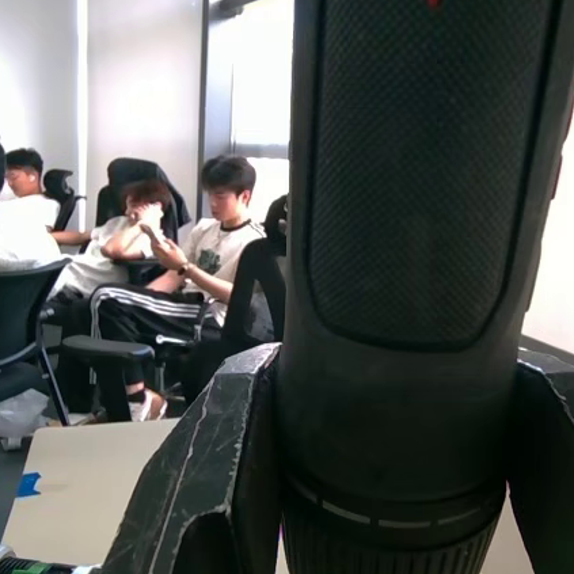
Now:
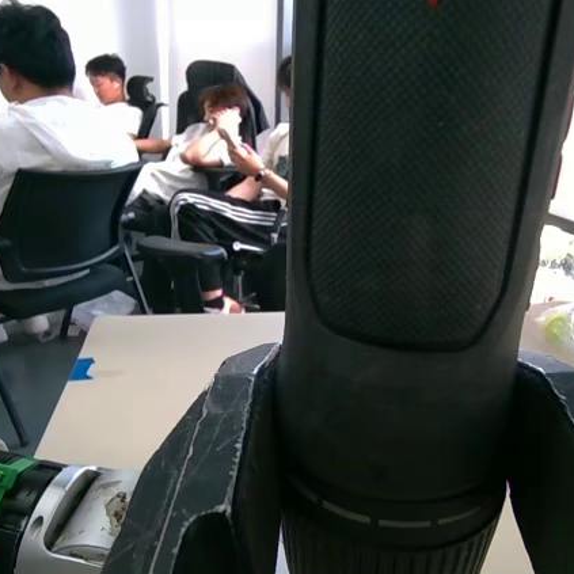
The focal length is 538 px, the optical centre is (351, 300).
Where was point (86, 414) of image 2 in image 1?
[37, 530]
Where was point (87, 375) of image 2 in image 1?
[34, 490]
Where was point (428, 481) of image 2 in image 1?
on the gripper
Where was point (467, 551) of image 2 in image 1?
on the gripper
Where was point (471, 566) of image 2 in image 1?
on the gripper
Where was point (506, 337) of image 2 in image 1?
on the gripper
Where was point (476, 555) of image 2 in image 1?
on the gripper
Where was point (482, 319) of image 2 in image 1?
on the gripper
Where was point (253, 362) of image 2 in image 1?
on the gripper
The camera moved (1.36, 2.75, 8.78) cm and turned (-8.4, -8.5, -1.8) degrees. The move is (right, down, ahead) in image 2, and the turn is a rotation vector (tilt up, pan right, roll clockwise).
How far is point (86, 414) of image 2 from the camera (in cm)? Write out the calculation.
Same point in image 1: (37, 530)
Lens distortion: small
Without the rotation = (37, 530) rotated by (8.4, 8.5, 1.8) degrees = (143, 422)
Parallax in x = 143 - 86 = 57 px
Pixels from centre = 143 - 351 = -208 px
Depth = (focal length × move right - pixels from centre × move ahead) / parallax = (538 × 1.36 - (-208) × 8.78) / 57 = (731.68 - (-1826.24)) / 57 = 2557.92 / 57 = 44.9 cm
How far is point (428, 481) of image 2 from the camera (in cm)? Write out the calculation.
Same point in image 1: it moves with the camera, so can't triangulate
Estimated depth ≈ 7.3 cm
